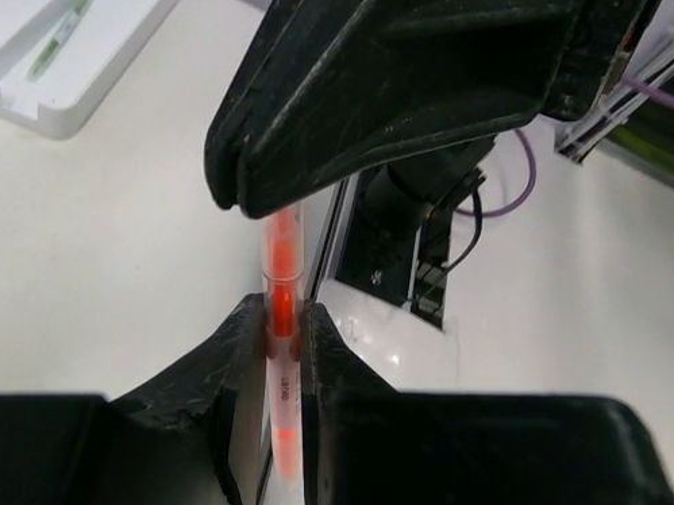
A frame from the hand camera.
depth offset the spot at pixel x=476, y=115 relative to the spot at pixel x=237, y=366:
0.9 inches.
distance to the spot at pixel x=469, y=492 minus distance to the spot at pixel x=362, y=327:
-17.0 inches.
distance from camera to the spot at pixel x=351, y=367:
3.7 inches.
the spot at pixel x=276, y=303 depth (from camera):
5.0 inches.
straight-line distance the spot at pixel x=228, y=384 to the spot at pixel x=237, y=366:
0.3 inches.
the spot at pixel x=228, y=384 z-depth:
3.3 inches.
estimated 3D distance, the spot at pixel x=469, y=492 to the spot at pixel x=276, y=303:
3.9 inches.
